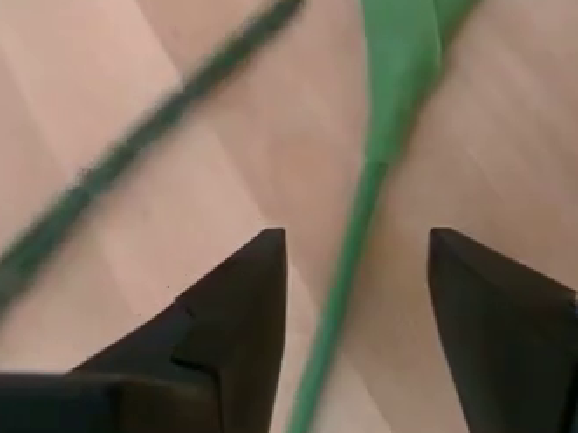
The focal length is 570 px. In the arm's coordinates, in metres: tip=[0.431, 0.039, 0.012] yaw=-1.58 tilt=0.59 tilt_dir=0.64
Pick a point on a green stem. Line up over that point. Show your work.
Green stem: at (360, 219)
Where the gripper would land: (386, 255)
Gap right in the picture ≈ -0.006 m
Gap up in the picture ≈ 0.008 m
Picture right, in the arm's axes = (cos(yaw), sin(yaw)) = (cos(-1.58), sin(-1.58)) = (-0.009, -1.000)
Picture up, in the arm's axes = (-sin(yaw), cos(yaw)) = (1.000, -0.009)
Move = gap right · picture right + gap up · picture up = -0.006 · (-0.009, -1.000) + 0.008 · (1.000, -0.009) = (0.008, 0.006) m
Goal = tip + move = (0.431, 0.039) + (0.008, 0.006) = (0.439, 0.045) m
Length of the move = √(0.008² + 0.006²) = 0.010 m
Lined up before moving (within 0.02 m)? 0.010 < 0.02, so yes
